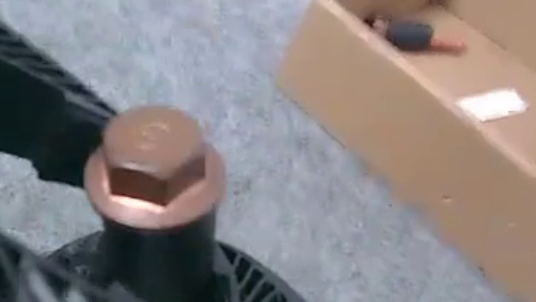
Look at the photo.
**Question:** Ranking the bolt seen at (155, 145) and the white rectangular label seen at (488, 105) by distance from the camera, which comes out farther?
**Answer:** The white rectangular label

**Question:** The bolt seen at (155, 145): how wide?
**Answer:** 0.015 metres

